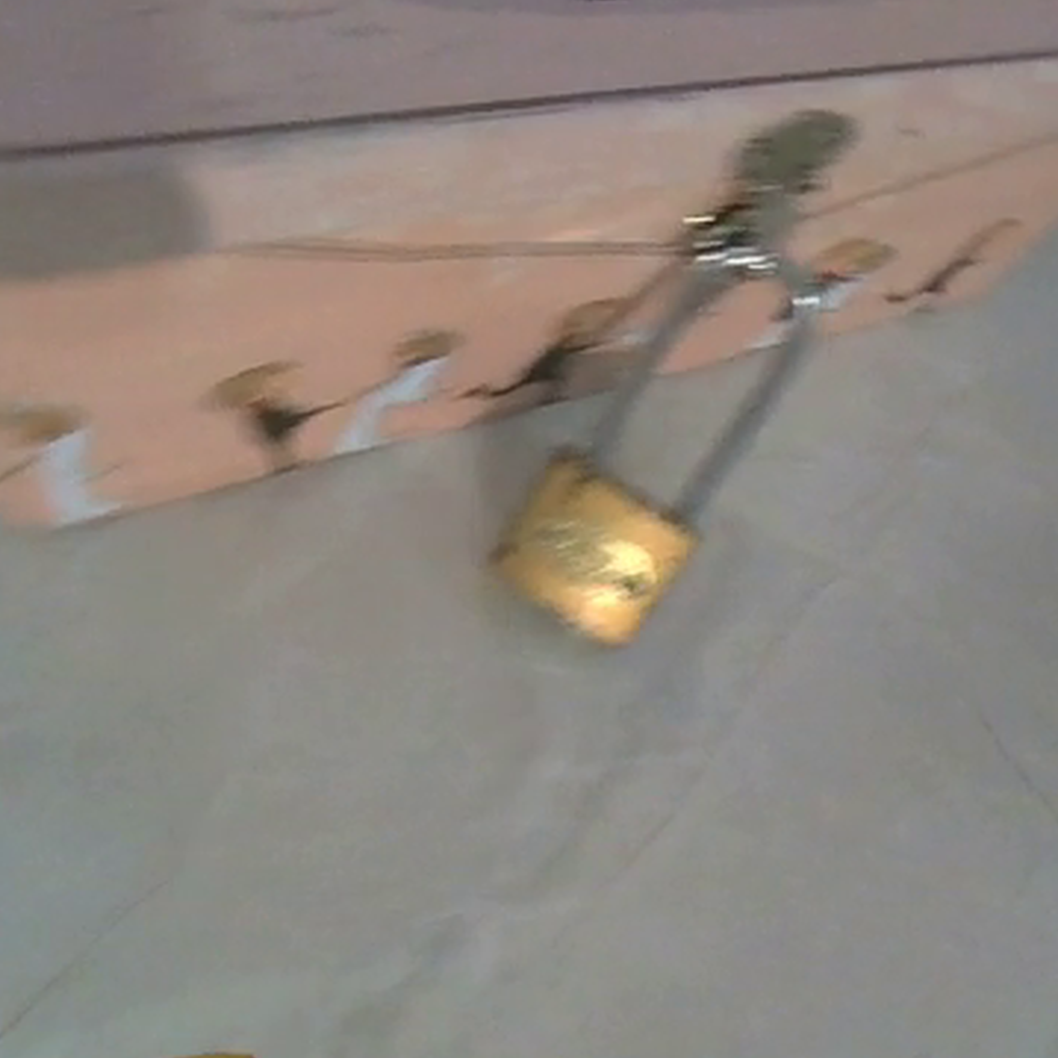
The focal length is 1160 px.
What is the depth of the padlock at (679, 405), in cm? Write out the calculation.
True span ≈ 9.4 cm
Opposite edges: (556, 615), (846, 122)
Span in pixels = sqrt((846 - 556)^2 + (615 - 122)^2) = 572 px
Distance from the camera = focal length * true span / span in pixels = 1160 * 9.4 / 572 = 19.1 cm
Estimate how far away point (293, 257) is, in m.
0.148
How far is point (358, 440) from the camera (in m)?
0.208
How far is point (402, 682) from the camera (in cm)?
20.3
